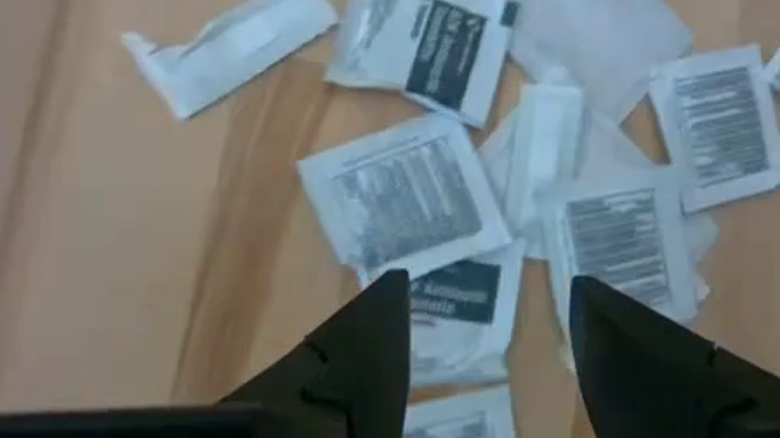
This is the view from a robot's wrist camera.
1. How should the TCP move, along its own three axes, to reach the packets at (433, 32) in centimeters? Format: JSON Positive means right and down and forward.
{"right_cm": -1.5, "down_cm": -4.3, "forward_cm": 10.4}
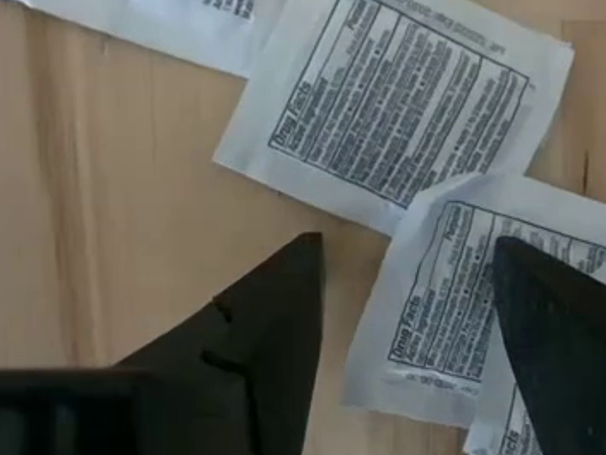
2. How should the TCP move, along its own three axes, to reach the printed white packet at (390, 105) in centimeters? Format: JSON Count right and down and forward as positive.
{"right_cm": -0.4, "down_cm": -2.8, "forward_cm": 1.2}
